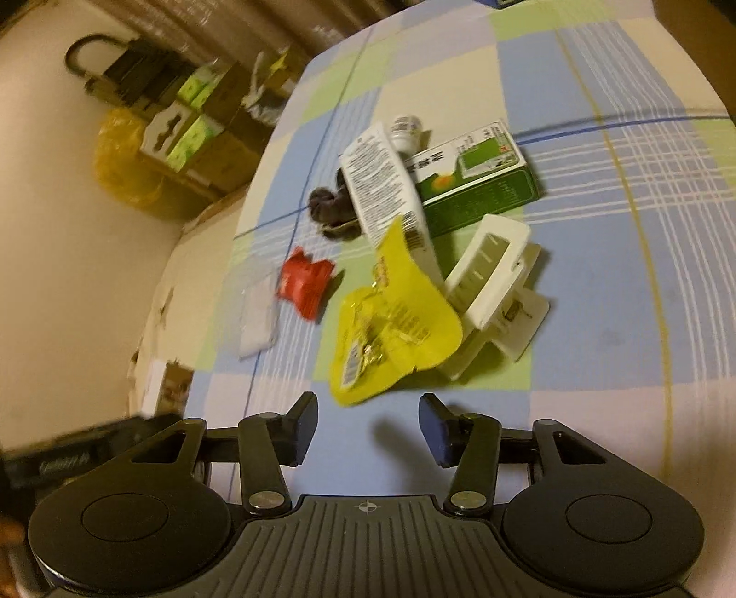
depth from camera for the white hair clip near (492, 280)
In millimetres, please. 157 millimetres
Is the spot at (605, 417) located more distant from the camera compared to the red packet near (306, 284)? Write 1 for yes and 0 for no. 0
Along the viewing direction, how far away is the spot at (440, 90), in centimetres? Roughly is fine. 28 centimetres
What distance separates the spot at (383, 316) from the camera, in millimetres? 177 millimetres
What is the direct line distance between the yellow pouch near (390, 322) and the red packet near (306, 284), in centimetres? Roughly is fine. 11 centimetres
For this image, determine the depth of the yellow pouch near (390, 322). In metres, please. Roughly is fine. 0.17 metres
